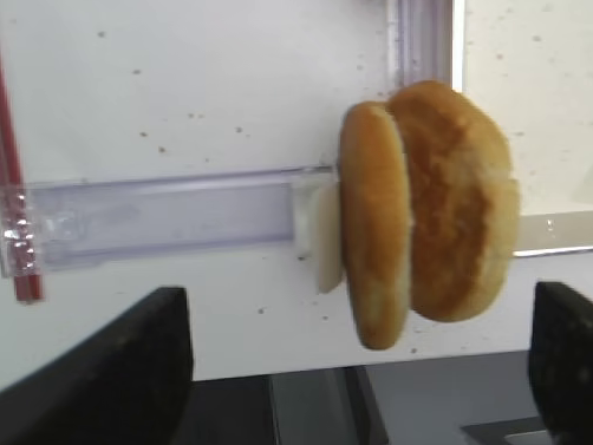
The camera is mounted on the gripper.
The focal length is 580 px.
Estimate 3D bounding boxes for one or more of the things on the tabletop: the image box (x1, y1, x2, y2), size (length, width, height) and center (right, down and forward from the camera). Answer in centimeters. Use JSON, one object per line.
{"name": "bread bun", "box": [339, 103, 412, 349], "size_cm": [7.4, 1.9, 9.1], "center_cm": [2.4, -0.7, 20.9]}

